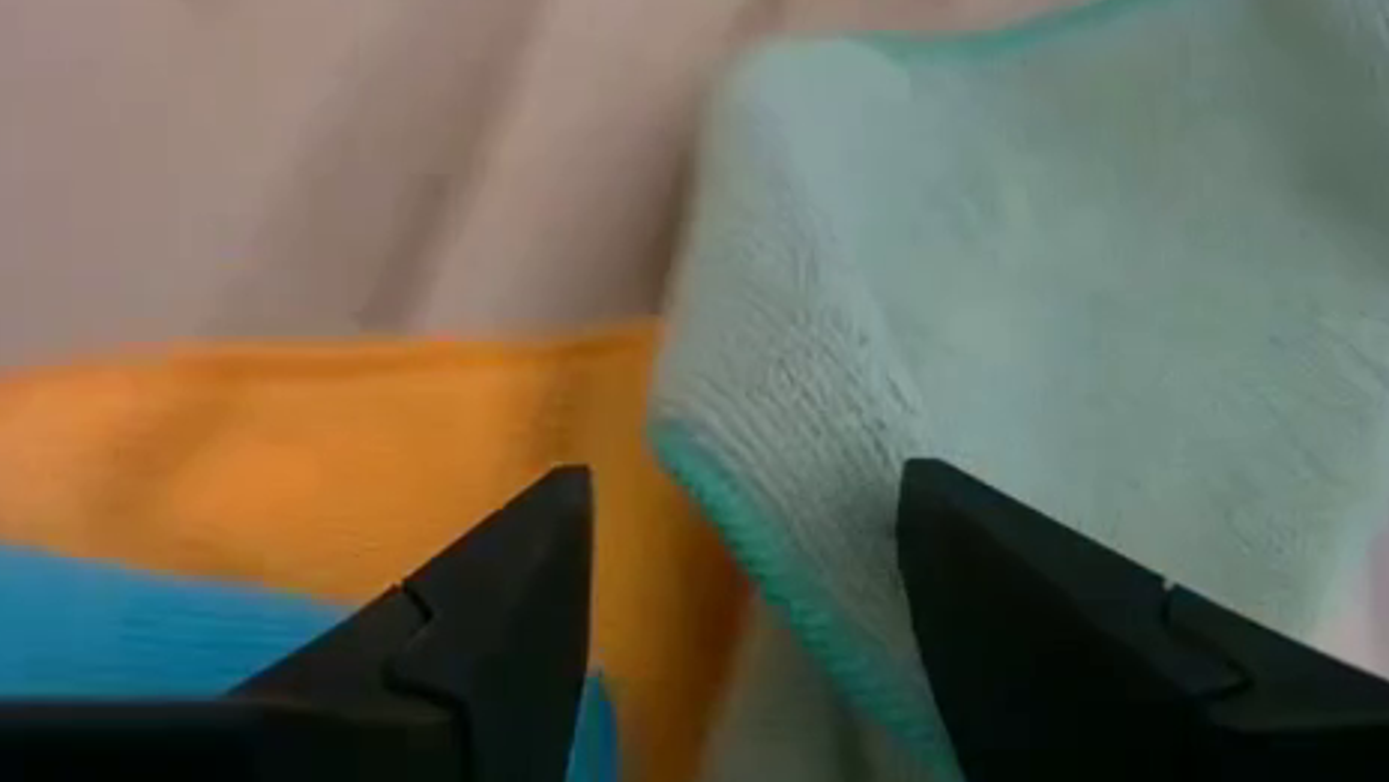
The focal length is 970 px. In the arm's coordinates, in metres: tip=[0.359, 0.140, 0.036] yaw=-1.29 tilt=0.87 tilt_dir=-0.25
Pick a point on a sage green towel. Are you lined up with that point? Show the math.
Sage green towel: pixel (722, 432)
Where the gripper would land, going straight down: (734, 502)
Error right in the picture ≈ -0.001 m
Error up in the picture ≈ 0.009 m
Picture right, in the arm's axes = (cos(yaw), sin(yaw)) = (cos(-1.29), sin(-1.29)) = (0.277, -0.961)
Picture up, in the arm's axes = (-sin(yaw), cos(yaw)) = (0.961, 0.277)
Move = error right · picture right + error up · picture up = -0.001 · (0.277, -0.961) + 0.009 · (0.961, 0.277) = (0.008, 0.003) m
Goal = tip + move = (0.359, 0.140) + (0.008, 0.003) = (0.367, 0.143) m
Length of the move = √(0.008² + 0.003²) = 0.009 m
Lined up (within 0.02 m)? 0.009 < 0.02, so yes
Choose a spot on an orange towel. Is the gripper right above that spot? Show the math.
Orange towel: pixel (291, 465)
Where the gripper would land, going straight down: (734, 502)
Error right in the picture ≈ -0.041 m
Error up in the picture ≈ 0.008 m
Picture right, in the arm's axes = (cos(yaw), sin(yaw)) = (cos(-1.29), sin(-1.29)) = (0.277, -0.961)
Picture up, in the arm's axes = (-sin(yaw), cos(yaw)) = (0.961, 0.277)
Move = error right · picture right + error up · picture up = -0.041 · (0.277, -0.961) + 0.008 · (0.961, 0.277) = (-0.004, 0.042) m
Goal = tip + move = (0.359, 0.140) + (-0.004, 0.042) = (0.355, 0.182) m
Length of the move = √((-0.004)² + 0.042²) = 0.042 m
Lined up (within 0.02 m)? 0.042 ≥ 0.02, so no
